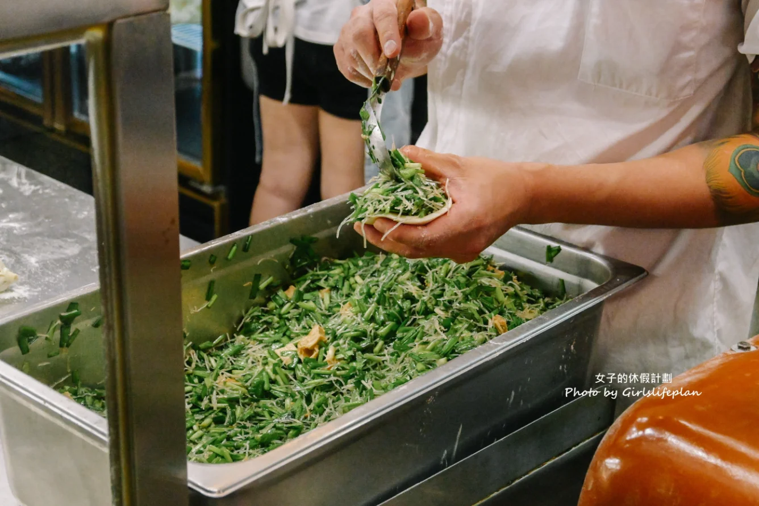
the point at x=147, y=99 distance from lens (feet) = 3
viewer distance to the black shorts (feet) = 10
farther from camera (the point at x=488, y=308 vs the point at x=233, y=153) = point at x=233, y=153
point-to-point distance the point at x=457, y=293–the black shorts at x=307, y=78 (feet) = 5
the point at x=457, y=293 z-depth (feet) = 6
